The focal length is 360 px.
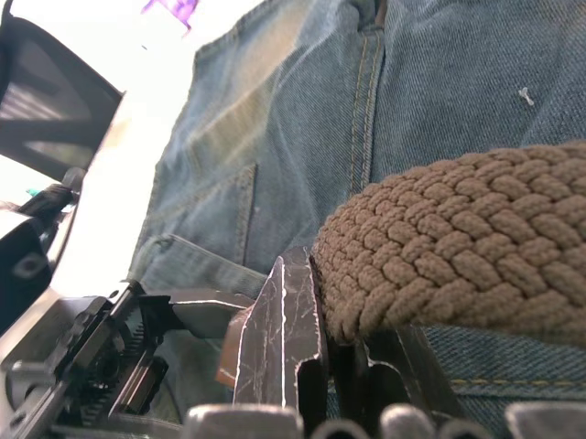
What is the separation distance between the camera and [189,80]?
45.8 cm

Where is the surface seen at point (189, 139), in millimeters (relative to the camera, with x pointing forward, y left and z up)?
(343, 98, 76)

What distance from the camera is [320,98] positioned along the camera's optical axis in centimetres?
20.7

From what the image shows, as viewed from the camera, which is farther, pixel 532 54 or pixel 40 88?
pixel 40 88

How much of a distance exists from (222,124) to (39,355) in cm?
21.3

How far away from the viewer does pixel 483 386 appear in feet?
0.343

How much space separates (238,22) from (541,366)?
41.3 centimetres

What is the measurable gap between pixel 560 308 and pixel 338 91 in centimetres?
17.2

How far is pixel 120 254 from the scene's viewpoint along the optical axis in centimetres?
37.1

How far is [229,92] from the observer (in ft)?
1.127

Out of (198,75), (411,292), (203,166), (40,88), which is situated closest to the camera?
(411,292)

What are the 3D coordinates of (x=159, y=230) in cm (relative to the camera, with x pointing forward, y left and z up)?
(31.0, 11.5, -1.1)

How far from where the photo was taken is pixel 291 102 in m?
0.223

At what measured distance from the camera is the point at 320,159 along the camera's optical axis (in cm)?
19.6

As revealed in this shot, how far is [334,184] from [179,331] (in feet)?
0.405

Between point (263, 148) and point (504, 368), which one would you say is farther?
point (263, 148)

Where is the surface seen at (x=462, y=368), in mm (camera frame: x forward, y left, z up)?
(109, -52, -46)

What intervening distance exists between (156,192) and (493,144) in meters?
0.316

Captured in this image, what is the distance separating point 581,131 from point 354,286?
0.335 feet

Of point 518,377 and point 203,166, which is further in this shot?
point 203,166

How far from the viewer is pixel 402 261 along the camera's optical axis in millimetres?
58

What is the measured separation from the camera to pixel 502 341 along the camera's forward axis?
105mm

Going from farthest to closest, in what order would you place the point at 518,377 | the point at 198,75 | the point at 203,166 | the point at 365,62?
the point at 198,75
the point at 203,166
the point at 365,62
the point at 518,377
